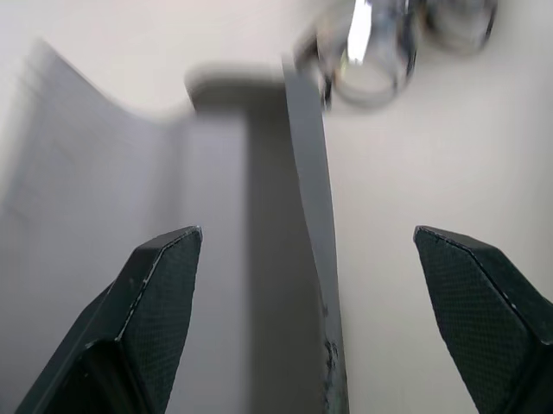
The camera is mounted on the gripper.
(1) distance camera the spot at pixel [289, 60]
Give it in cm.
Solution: 19.9
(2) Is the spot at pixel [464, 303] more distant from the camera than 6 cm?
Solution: Yes.
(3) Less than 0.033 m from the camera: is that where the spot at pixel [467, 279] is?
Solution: No.
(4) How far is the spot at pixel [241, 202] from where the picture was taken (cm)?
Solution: 16.0
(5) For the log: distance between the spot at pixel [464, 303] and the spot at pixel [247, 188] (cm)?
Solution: 10.8
